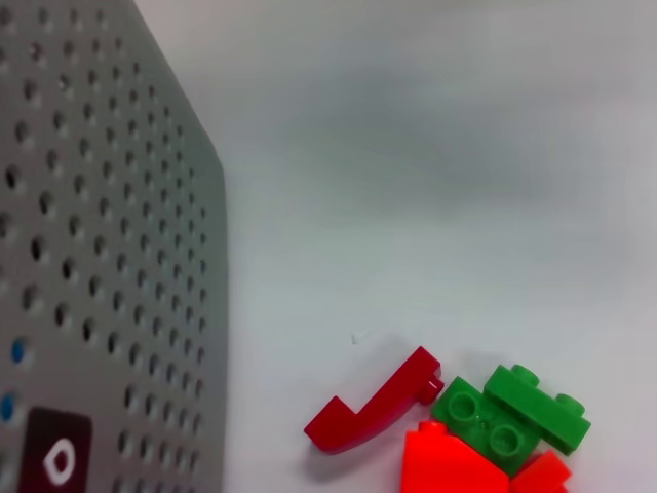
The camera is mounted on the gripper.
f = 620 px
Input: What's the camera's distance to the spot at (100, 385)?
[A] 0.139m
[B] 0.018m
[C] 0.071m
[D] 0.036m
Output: A
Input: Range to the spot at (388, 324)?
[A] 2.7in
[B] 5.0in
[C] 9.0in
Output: C
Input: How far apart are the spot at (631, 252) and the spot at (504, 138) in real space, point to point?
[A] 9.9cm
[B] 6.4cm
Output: B
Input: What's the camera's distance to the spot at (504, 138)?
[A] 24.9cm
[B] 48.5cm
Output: A
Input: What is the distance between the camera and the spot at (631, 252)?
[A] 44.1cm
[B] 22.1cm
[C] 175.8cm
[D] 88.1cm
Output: B
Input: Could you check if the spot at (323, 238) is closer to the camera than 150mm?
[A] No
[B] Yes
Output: A
